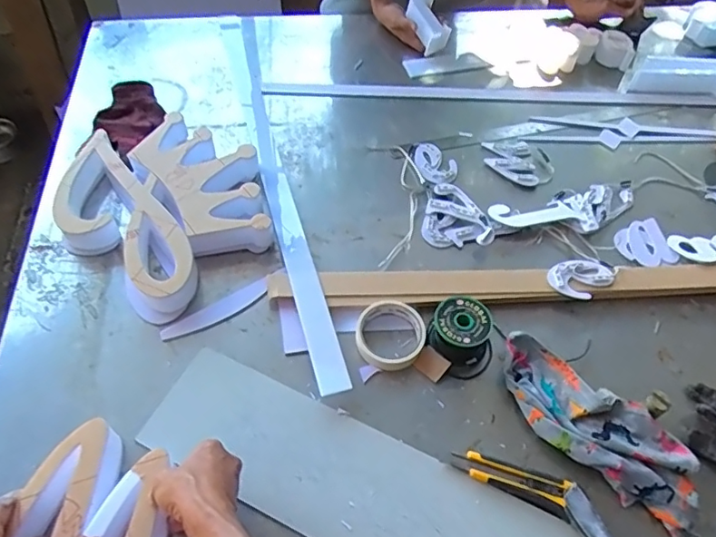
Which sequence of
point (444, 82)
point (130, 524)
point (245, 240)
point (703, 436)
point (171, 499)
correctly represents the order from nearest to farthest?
point (171, 499)
point (130, 524)
point (703, 436)
point (245, 240)
point (444, 82)

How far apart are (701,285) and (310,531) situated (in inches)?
24.96

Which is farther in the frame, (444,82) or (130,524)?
(444,82)

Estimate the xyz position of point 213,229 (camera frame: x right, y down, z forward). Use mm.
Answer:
(-210, -58, 801)

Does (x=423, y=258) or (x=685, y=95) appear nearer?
(x=423, y=258)

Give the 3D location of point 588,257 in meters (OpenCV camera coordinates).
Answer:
(0.338, -0.017, 0.807)

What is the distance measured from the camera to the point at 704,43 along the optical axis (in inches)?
46.05

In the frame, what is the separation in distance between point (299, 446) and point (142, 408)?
0.20 metres

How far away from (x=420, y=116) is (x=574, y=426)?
22.99 inches

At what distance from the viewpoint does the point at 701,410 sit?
67.3 cm

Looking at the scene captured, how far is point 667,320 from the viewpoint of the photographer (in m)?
0.77

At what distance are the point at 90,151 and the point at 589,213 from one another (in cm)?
79.8

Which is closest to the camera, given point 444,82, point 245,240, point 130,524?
point 130,524

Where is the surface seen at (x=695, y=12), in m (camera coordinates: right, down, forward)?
(0.734, -0.557, 1.195)

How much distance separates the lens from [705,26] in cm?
115.5

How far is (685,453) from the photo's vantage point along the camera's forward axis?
623mm

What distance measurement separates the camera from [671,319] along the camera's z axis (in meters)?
0.78

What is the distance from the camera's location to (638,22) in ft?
3.79

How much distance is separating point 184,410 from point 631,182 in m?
0.78

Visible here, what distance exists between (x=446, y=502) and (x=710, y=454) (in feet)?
1.07

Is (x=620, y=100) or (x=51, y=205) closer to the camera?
(x=51, y=205)

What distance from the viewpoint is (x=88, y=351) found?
2.265ft

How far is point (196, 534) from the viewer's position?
443 millimetres
